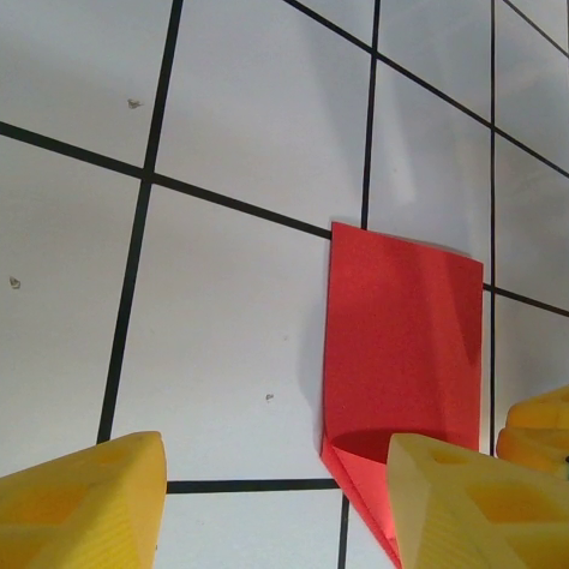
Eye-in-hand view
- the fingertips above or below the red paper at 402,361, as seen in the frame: below
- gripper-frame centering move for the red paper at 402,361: right 5.9 cm / down 5.5 cm
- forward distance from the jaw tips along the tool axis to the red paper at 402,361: 10.8 cm
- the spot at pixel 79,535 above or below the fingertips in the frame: below
